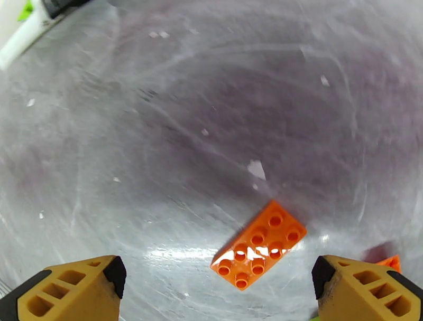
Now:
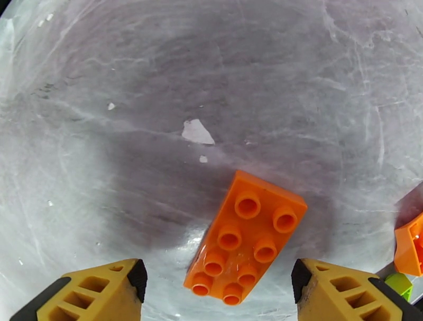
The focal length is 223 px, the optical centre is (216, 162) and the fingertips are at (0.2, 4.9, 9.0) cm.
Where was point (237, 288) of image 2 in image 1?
[247, 276]
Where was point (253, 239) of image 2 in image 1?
[271, 243]
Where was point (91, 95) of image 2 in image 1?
[191, 118]
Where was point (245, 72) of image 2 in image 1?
[296, 143]
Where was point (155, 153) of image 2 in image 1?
[226, 173]
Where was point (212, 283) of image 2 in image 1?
[232, 268]
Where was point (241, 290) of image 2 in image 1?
[248, 279]
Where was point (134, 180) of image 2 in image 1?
[203, 185]
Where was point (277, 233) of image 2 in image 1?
[286, 243]
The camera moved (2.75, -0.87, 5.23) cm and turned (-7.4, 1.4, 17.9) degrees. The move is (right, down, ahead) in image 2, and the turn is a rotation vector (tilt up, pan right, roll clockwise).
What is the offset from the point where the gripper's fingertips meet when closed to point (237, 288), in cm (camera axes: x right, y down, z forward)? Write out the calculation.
Match in image 1: (247, 276)
Lens distortion: small
With the camera's turn undone = (247, 276) rotated by (7.4, -1.4, -17.9) degrees = (267, 229)
Shift in y = 229 - 288 = -59 px
Pixels from centre = 229 - 162 = 67 px
Depth = (focal length * move down - pixels from centre * move ahead) / shift = (223 * (-0.87) - 67 * 5.23) / (-59) = (-194.01 - 350.41) / (-59) = -544.42 / (-59) = 9.2 cm
Right of the camera ~ 1.0 cm
Down from the camera ~ 6.0 cm
Offset = (right, down, depth) - fingertips = (1.0, 6.0, 9.2) - (0.2, 4.9, 9.0) = (0.8, 1.1, 0.2) cm
Would closing now pinch that exact spot? maybe
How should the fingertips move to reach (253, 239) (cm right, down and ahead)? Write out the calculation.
Match in image 1: (271, 243)
Lens distortion: small
With the camera's turn undone = (271, 243) rotated by (7.4, -1.4, -17.9) degrees = (281, 193)
Shift in y = 193 - 239 = -46 px
Pixels from centre = 193 - 162 = 31 px
Depth = (focal length * move down - pixels from centre * move ahead) / shift = (223 * (-0.87) - 31 * 5.23) / (-46) = (-194.01 - 162.13) / (-46) = -356.14 / (-46) = 7.7 cm
Right of the camera = (x - centre x) * depth / focal length = (253 - 216) * 7.7 / 223 = 1.3 cm
Down from the camera = (y - centre y) * depth / focal length = (239 - 162) * 7.7 / 223 = 2.7 cm
Offset = (right, down, depth) - fingertips = (1.3, 2.7, 7.7) - (0.2, 4.9, 9.0) = (1.1, -2.2, -1.3) cm
Would closing now pinch that exact spot? no
